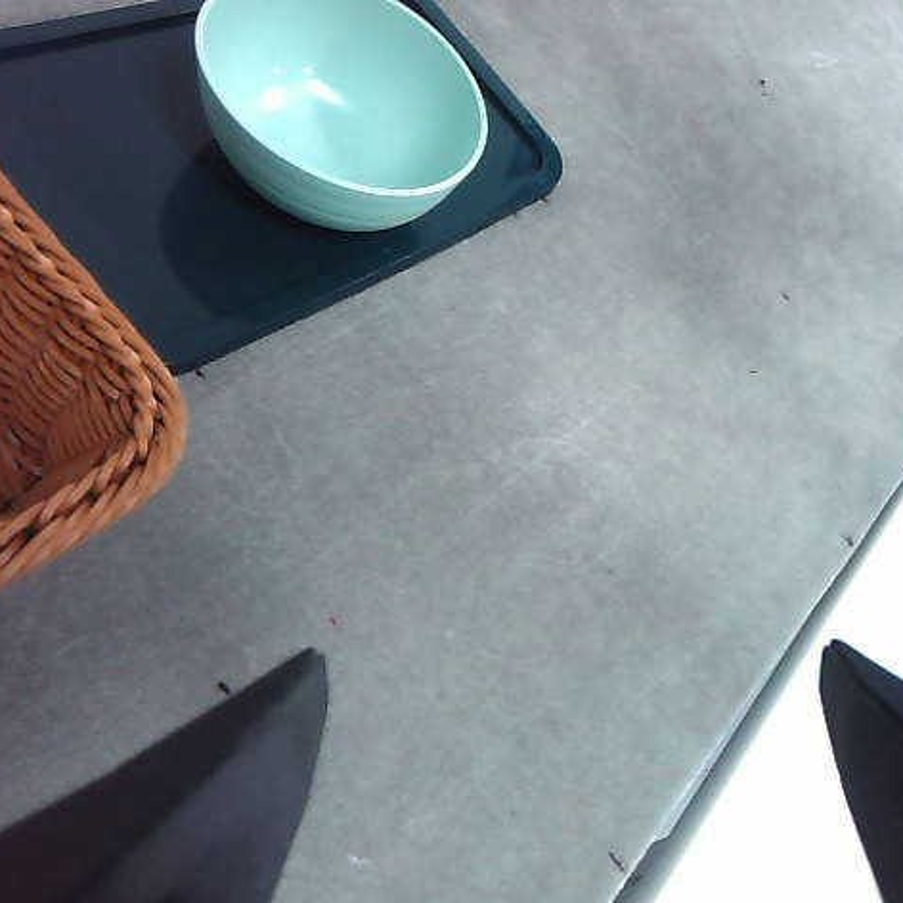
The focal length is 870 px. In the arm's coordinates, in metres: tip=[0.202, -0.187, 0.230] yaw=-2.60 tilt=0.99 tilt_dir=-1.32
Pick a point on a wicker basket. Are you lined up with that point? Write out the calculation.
Wicker basket: pixel (67, 410)
Going straight down, the gripper lands at: (321, 869)
Gap right in the image ≈ -0.106 m
Gap up in the image ≈ 0.120 m
Image right, in the arm's axes = (cos(yaw), sin(yaw)) = (cos(-2.60), sin(-2.60)) = (-0.857, -0.516)
Image up, in the arm's axes = (-sin(yaw), cos(yaw)) = (0.516, -0.857)
Move = gap right × image right + gap up × image up = -0.106 × (-0.857, -0.516) + 0.120 × (0.516, -0.857) = (0.153, -0.048) m
Goal = tip + move = (0.202, -0.187) + (0.153, -0.048) = (0.355, -0.235) m
Length of the move = √(0.153² + (-0.048)²) = 0.160 m
Lined up (within 0.02 m)? 0.160 ≥ 0.02, so no
